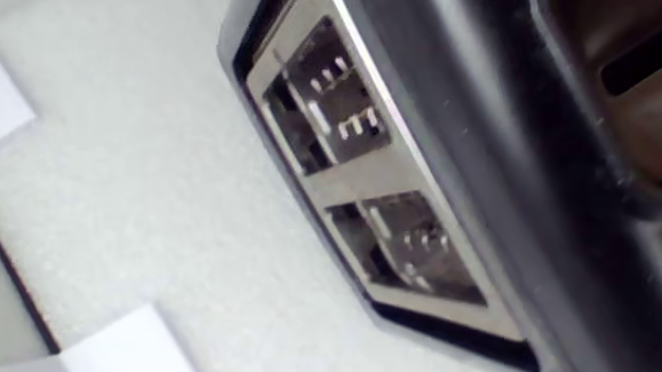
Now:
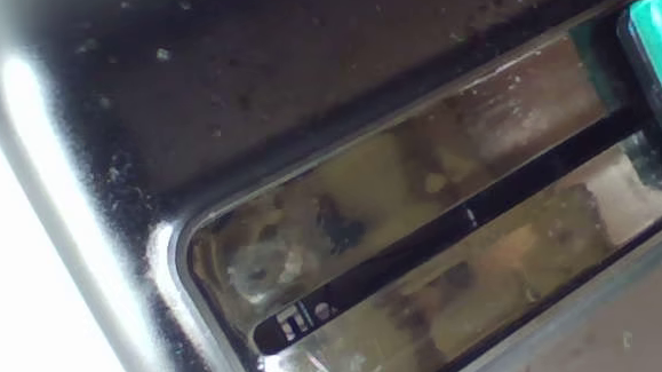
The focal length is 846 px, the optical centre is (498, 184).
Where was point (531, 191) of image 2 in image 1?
out of view
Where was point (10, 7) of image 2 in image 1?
out of view
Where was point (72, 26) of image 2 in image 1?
out of view
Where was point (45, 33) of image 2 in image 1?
out of view
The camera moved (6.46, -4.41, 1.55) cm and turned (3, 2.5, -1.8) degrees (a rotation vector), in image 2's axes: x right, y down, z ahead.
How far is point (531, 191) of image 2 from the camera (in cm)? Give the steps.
Match in image 1: out of view, so can't triangulate
Depth by eye: about 20.0 cm
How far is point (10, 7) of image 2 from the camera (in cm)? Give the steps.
Match in image 1: out of view, so can't triangulate
Depth by eye: about 16.9 cm
